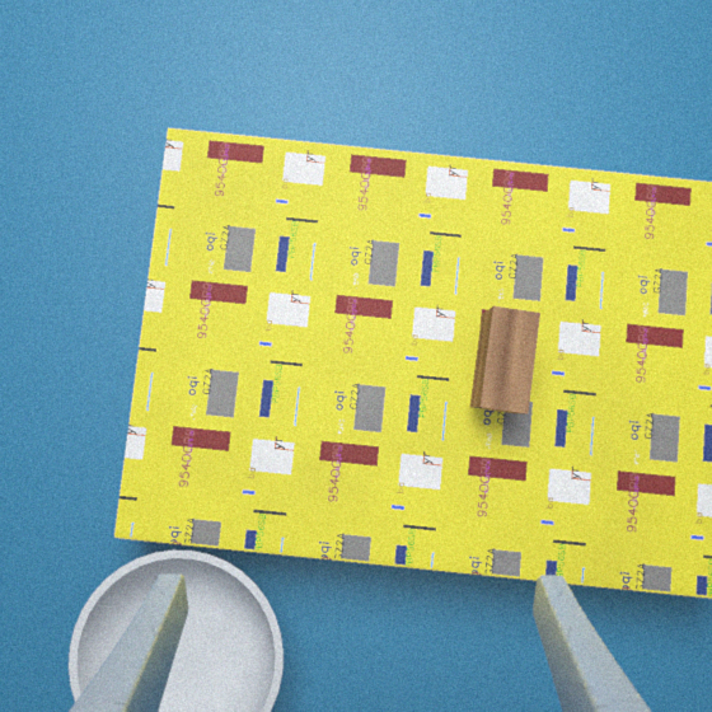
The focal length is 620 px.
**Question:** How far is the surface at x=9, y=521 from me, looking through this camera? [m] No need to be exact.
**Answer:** Around 0.26 metres.

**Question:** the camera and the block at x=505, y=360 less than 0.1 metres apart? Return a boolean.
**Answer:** false

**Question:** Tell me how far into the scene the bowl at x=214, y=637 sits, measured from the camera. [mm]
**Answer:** Its depth is about 251 millimetres.

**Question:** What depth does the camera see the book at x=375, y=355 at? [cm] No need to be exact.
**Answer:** 24 centimetres from the camera.

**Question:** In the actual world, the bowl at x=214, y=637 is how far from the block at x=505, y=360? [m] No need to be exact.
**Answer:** ~0.16 metres

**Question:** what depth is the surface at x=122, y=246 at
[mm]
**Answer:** It's 269 millimetres away.

